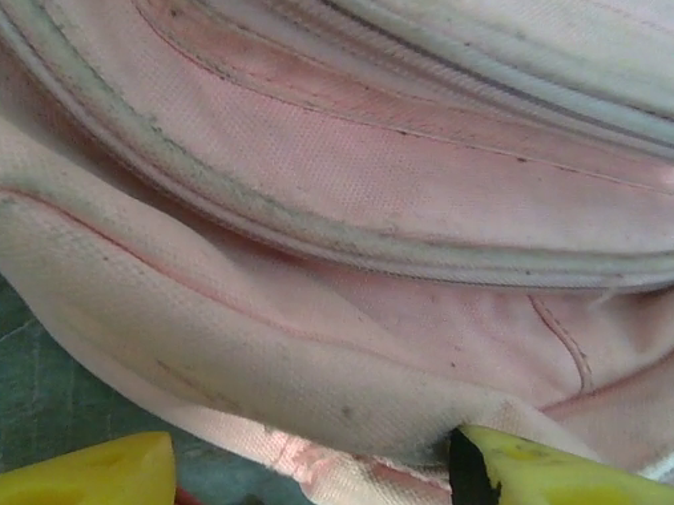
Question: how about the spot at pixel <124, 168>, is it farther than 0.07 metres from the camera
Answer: Yes.

